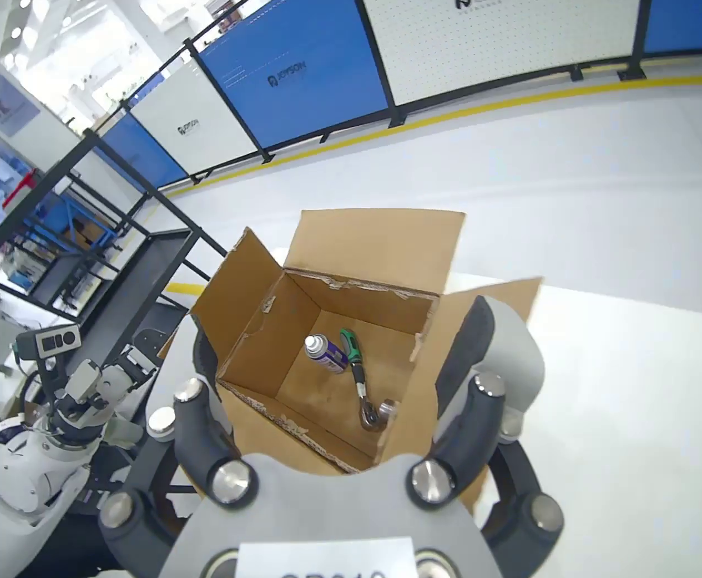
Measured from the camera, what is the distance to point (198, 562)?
5.0 cm

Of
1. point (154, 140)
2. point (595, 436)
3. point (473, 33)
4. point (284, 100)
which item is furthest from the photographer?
point (154, 140)

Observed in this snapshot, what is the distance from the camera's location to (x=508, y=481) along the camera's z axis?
0.074 m

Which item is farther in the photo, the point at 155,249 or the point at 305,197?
the point at 305,197

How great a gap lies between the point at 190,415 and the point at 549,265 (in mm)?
1307

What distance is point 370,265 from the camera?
406 millimetres

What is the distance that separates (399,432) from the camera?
26.5 centimetres

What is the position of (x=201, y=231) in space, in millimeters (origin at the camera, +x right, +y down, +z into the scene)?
(-487, -179, 838)

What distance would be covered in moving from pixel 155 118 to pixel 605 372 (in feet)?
12.925

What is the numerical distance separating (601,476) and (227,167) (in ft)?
12.716

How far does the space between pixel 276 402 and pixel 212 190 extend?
10.543ft

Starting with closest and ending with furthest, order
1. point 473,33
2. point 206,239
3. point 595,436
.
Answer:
point 595,436 → point 206,239 → point 473,33

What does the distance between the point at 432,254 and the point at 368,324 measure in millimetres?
233

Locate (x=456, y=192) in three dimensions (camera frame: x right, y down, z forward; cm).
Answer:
(58.4, -52.9, 149.4)

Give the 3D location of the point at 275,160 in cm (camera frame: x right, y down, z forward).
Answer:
(-80.6, -131.7, 273.4)

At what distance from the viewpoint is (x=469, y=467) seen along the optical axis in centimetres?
6.1

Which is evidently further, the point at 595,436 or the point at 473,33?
the point at 473,33

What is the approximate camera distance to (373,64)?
1.873 m

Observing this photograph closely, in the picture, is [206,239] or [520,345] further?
[206,239]

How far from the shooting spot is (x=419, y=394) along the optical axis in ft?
0.897

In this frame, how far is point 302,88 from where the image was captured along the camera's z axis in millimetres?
2177

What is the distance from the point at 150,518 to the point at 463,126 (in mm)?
2236

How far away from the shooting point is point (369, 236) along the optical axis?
42.1cm
